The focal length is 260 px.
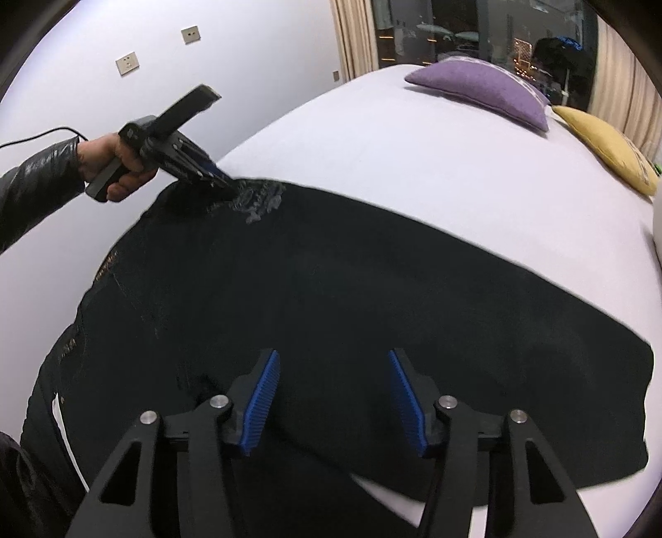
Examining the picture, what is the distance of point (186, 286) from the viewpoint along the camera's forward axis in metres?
0.22

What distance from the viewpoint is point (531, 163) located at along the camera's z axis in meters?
0.30

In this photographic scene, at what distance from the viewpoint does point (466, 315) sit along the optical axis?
0.18m

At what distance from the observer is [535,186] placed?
0.27m

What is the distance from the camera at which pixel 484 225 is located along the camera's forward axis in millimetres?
240

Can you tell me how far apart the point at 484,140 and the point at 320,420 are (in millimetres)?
495

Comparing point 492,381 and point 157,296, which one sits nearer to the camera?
point 492,381

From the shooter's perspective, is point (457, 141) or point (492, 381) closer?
point (492, 381)

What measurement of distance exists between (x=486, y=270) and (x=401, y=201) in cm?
12.4

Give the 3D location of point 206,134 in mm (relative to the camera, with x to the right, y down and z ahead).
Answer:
(-676, -798, 1063)

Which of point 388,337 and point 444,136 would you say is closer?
point 388,337

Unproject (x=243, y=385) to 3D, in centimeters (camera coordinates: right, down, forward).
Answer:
(-3.5, 4.0, 9.0)

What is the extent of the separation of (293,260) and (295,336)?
0.07 m

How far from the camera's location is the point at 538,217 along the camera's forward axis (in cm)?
23.8

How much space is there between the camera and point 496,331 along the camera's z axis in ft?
0.56

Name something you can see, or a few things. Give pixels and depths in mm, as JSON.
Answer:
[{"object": "white bed", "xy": [414, 166], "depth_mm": 307}]

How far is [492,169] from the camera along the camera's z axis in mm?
295

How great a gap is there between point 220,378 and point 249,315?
58 millimetres
